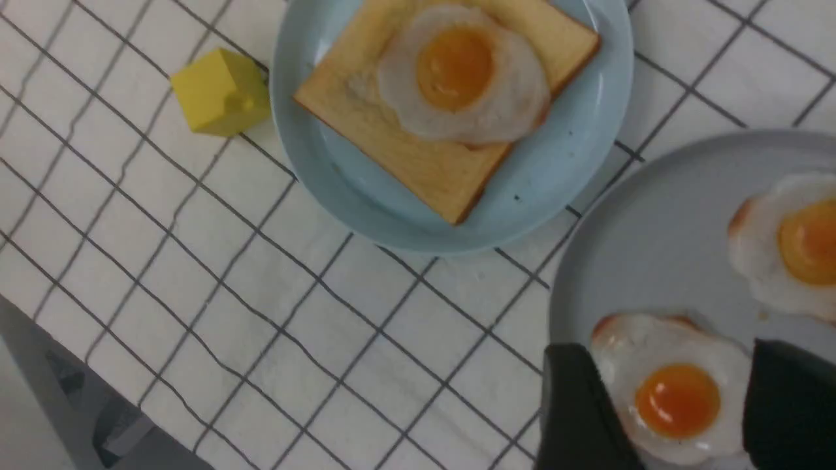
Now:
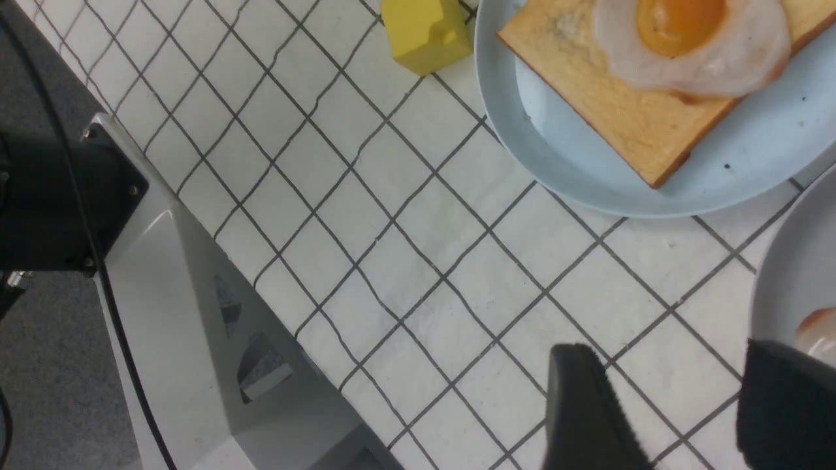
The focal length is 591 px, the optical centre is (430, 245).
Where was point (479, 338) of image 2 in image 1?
[323, 382]
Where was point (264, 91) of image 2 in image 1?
[66, 164]
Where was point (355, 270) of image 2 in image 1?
[189, 334]
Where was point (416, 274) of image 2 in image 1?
[252, 330]
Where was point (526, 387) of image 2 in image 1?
[373, 420]
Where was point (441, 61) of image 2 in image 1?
[244, 123]
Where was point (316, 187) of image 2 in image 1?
[135, 256]
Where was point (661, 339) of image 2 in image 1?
[483, 358]
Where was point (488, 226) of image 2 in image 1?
[317, 275]
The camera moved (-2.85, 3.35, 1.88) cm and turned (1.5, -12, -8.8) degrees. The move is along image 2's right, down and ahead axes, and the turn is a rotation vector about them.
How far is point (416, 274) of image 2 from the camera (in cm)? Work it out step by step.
Match in image 1: (252, 330)
Lens distortion: small
Without the rotation = (252, 330) rotated by (-1.5, 12, 8.8) degrees = (368, 324)
Shift in y = 324 - 274 = 50 px
Pixels from centre = 324 - 245 = 79 px
Depth = (focal length · move down - pixels from centre · move ahead) / shift = (591 · 3.35 - 79 · 1.88) / 50 = (1979.85 - 148.52) / 50 = 1831.33 / 50 = 36.6 cm
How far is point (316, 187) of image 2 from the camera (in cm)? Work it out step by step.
Match in image 1: (135, 256)
Lens distortion: small
Without the rotation = (135, 256) rotated by (-1.5, 12, 8.8) degrees = (277, 237)
Shift in y = 237 - 187 = 50 px
Pixels from centre = 237 - 245 = -8 px
Depth = (focal length · move down - pixels from centre · move ahead) / shift = (591 · 3.35 - (-8) · 1.88) / 50 = (1979.85 - (-15.04)) / 50 = 1994.89 / 50 = 39.9 cm
